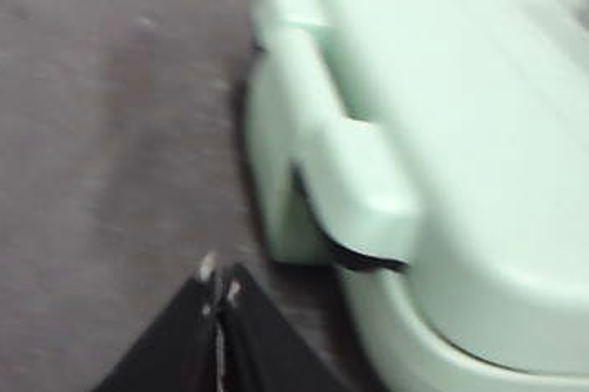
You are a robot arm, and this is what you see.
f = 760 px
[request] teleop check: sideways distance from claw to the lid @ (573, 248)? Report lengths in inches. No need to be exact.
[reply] In the left-right direction, the lid @ (573, 248) is displaced from the claw by 4 inches to the right.
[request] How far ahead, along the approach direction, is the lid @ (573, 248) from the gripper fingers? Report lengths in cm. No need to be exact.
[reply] The forward distance from the fingertips along the gripper's pointing direction to the lid @ (573, 248) is 8 centimetres.
